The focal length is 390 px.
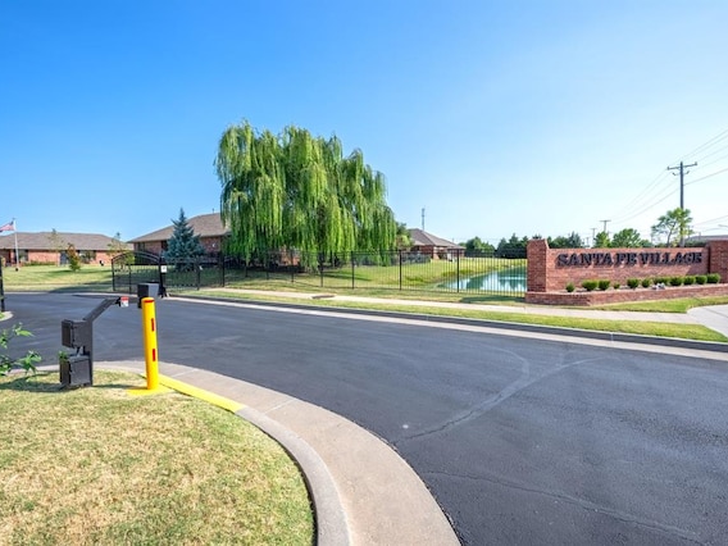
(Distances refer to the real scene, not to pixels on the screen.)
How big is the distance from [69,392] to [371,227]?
2047cm

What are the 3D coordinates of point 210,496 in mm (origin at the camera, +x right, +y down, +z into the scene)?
(-1015, 1486, 2625)

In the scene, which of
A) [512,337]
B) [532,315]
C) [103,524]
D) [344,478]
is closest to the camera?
[103,524]

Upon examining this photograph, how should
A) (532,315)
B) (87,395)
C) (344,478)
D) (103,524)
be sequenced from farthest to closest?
(532,315), (87,395), (344,478), (103,524)

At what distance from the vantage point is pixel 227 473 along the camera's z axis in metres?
2.89

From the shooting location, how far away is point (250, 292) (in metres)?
17.3

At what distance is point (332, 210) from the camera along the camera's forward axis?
2173 centimetres

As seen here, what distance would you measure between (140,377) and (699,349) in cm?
933

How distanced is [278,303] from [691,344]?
37.5 ft

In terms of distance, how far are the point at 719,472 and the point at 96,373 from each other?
699 cm

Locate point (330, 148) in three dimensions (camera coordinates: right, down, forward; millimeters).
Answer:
(-2068, -7728, 24058)

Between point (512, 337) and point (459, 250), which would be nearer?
point (512, 337)

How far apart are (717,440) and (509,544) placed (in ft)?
9.05

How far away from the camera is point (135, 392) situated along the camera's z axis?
467 centimetres

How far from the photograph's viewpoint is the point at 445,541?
2380mm

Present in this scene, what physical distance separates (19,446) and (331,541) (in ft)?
8.96

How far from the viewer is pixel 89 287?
23079 mm

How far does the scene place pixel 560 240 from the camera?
6823 cm

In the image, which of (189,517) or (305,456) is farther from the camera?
(305,456)

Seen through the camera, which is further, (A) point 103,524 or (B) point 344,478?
(B) point 344,478

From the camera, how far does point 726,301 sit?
1260 cm

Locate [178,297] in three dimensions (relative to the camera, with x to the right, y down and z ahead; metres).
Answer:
(-7.93, 1.06, 16.98)

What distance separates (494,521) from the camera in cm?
258
